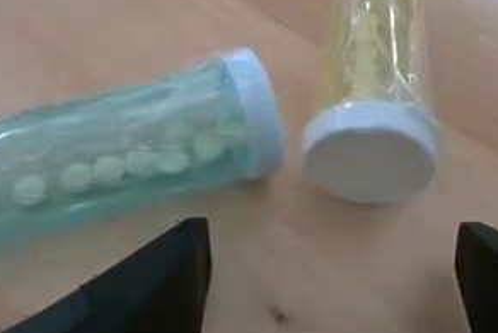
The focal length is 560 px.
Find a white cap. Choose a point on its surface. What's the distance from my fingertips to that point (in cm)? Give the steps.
Where the fingertips would meet: at (341, 242), depth ≈ 10.9 cm
White cap: at (369, 139), depth ≈ 10.2 cm
Ahead = object depth - fingertip depth = 10.2 - 10.9 = -0.7 cm
Right of the fingertips ≈ 0.4 cm
Down from the fingertips ≈ -2.0 cm
Distance = √(ahead² + right² + down²) = √((-0.7)² + 0.4² + (-2.0)²) = 2.2 cm
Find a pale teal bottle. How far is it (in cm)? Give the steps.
Location: (96, 156)
Edge pixels: (85, 99), (118, 212)
Size in pixels = √((118 - 85)² + (212 - 99)²) = 118 px
Real size ≈ 2.1 cm
Depth = focal length × real size / size in pixels = 560 × 2.1 / 118 = 10.0 cm
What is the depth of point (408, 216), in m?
0.120
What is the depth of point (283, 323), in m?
0.103
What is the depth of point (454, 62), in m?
0.148
